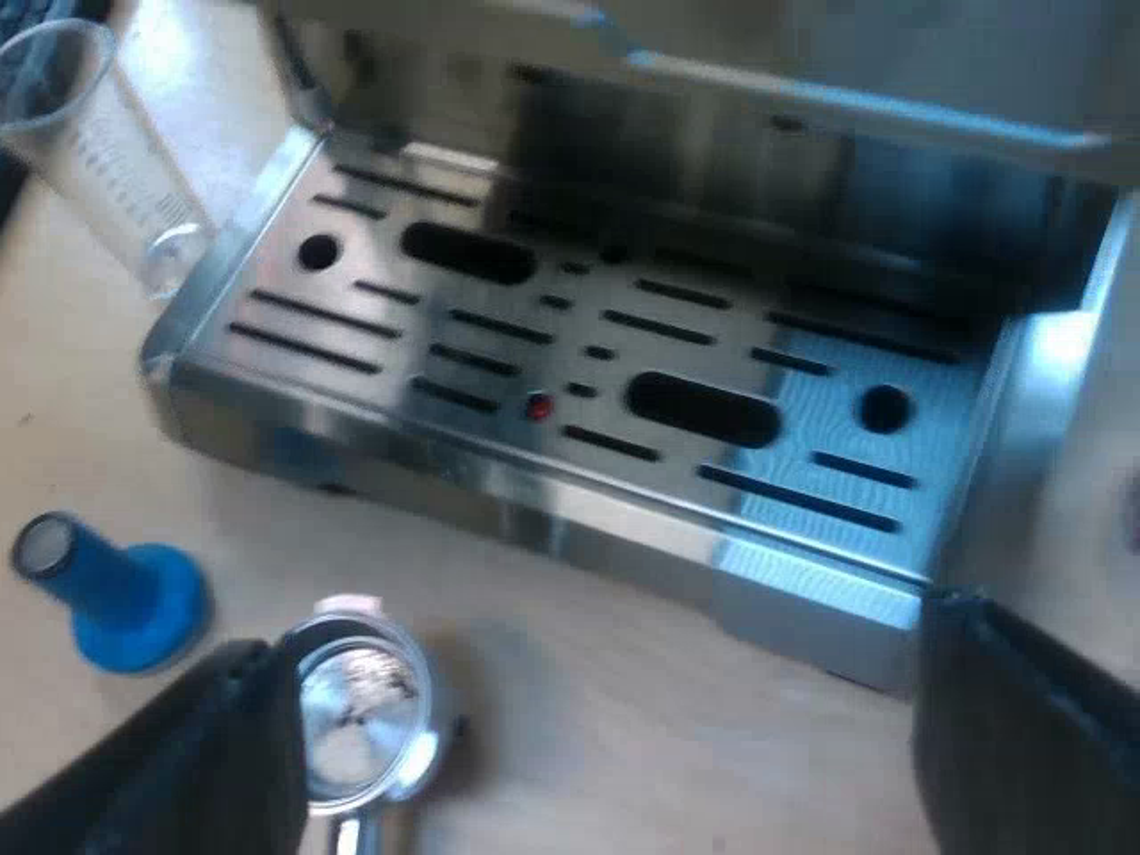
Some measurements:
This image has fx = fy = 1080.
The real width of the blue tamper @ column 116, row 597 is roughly 4.6 centimeters.
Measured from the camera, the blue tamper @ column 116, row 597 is 38.8 centimeters away.
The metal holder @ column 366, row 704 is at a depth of 34.7 centimeters.
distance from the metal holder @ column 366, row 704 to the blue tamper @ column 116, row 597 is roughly 10.8 centimeters
